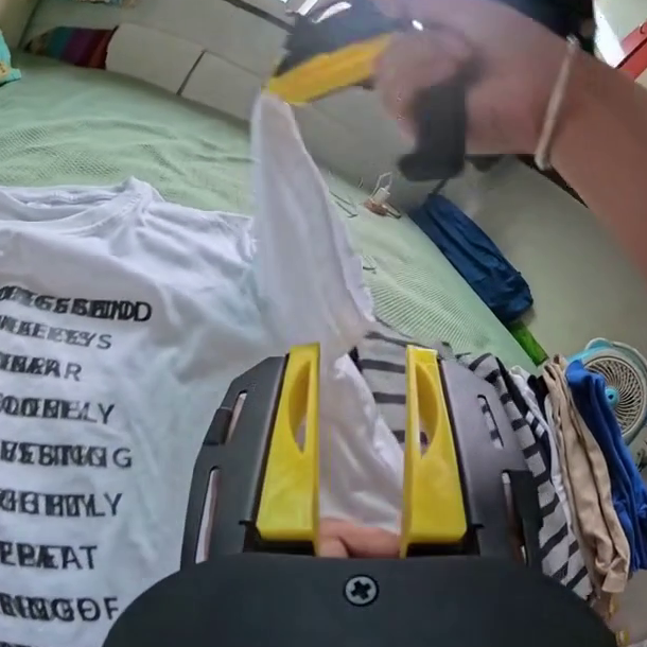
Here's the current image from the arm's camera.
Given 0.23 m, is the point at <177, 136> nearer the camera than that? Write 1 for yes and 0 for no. 0
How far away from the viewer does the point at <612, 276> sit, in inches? 30.5 in
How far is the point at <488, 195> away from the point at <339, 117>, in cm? 82.1 cm
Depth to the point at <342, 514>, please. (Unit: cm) 17.3 cm
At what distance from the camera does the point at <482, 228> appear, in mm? 1334 mm
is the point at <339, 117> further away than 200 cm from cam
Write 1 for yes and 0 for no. 0
